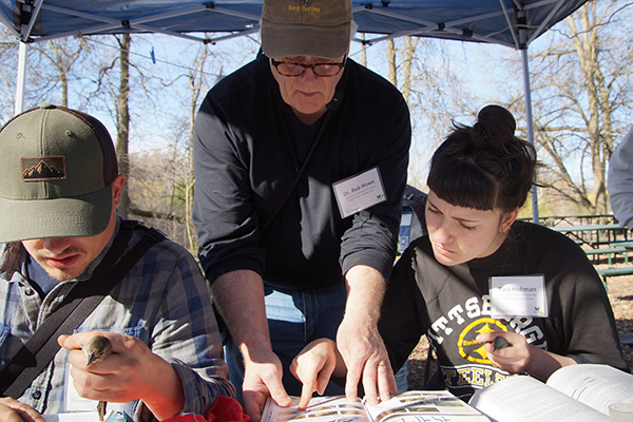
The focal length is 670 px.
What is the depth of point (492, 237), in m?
1.27
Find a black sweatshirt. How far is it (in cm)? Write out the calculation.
Pixel: (271, 166)
Endpoints: (197, 231), (408, 115)
Apparent size = sqrt((408 - 197)**2 + (231 - 115)**2) = 241 px
Physical size ~ 46.3 cm
Depth = focal length * physical size / apparent size = 670 * 46.3 / 241 = 128.7 cm
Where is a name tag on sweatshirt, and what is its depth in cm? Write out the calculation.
Pixel: (518, 295)
Endpoints: (491, 294), (547, 298)
Apparent size = sqrt((547 - 491)**2 + (298 - 294)**2) = 56 px
Physical size ~ 10.4 cm
Depth = focal length * physical size / apparent size = 670 * 10.4 / 56 = 124.4 cm
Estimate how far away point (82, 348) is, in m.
0.80
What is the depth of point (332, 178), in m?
1.28
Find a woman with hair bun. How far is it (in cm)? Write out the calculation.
Pixel: (466, 273)
Endpoints: (466, 397), (498, 106)
Apparent size = sqrt((498 - 466)**2 + (397 - 106)**2) = 293 px
Physical size ~ 55.1 cm
Depth = focal length * physical size / apparent size = 670 * 55.1 / 293 = 126.0 cm
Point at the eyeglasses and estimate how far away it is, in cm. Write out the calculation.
Pixel: (313, 66)
Endpoints: (270, 63), (344, 66)
Apparent size = sqrt((344 - 270)**2 + (66 - 63)**2) = 74 px
Physical size ~ 13.2 cm
Depth = focal length * physical size / apparent size = 670 * 13.2 / 74 = 119.5 cm
